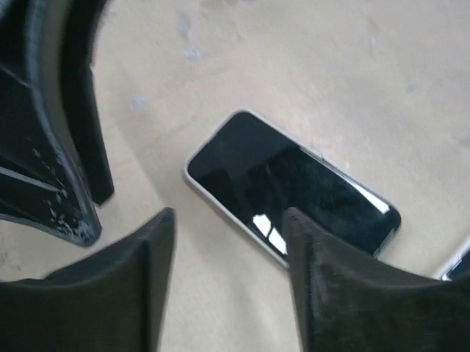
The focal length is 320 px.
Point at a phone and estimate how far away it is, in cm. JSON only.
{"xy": [290, 193], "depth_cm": 22.4}
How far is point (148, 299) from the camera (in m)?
0.101
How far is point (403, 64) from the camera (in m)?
0.254
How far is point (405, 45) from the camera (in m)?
0.259
